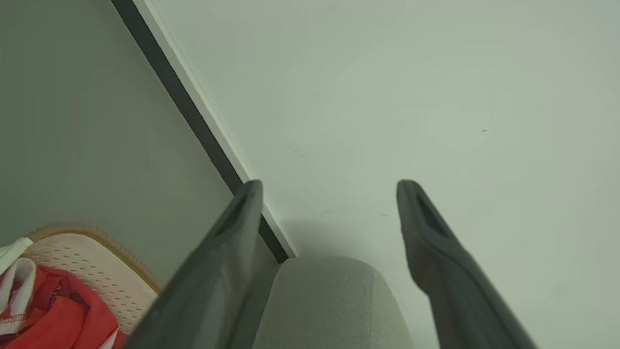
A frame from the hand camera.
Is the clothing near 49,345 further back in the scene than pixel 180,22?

No

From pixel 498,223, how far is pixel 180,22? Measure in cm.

76.8

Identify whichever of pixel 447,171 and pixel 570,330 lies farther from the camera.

pixel 570,330

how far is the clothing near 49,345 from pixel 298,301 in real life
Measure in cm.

43.3

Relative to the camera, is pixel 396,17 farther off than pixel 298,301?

No

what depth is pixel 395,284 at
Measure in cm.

89.8

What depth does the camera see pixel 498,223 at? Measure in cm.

73.7

